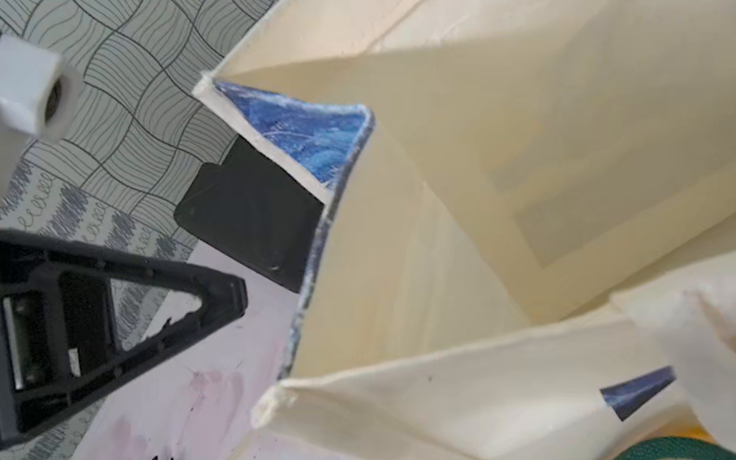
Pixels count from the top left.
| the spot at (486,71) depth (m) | 0.220 |
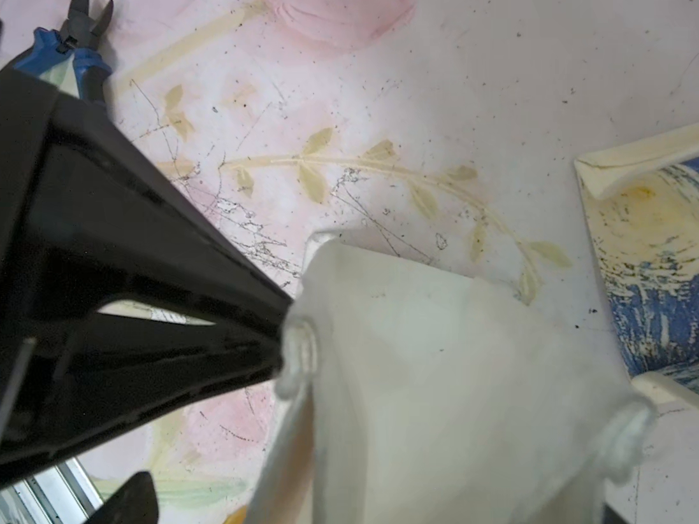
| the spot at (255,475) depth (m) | 0.315 |
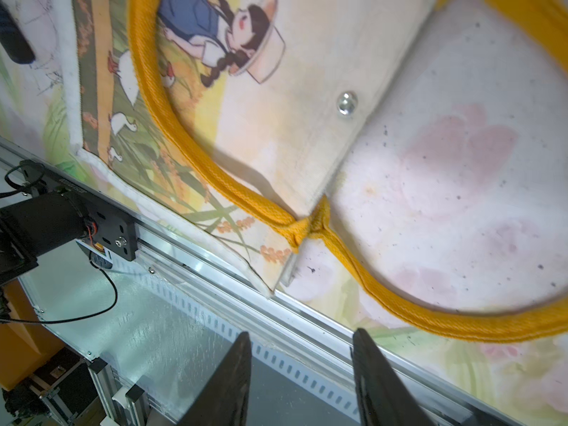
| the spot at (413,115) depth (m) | 0.135 |
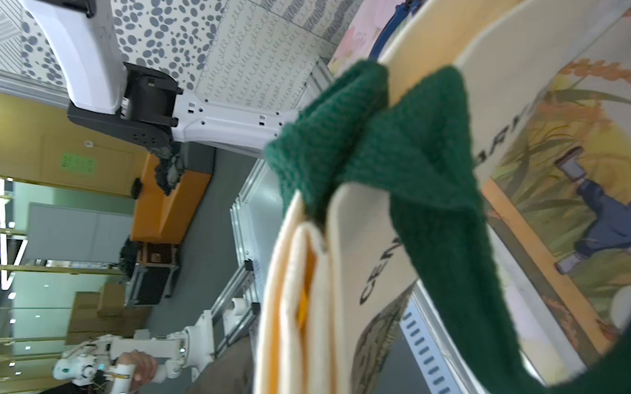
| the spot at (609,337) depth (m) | 0.305 |
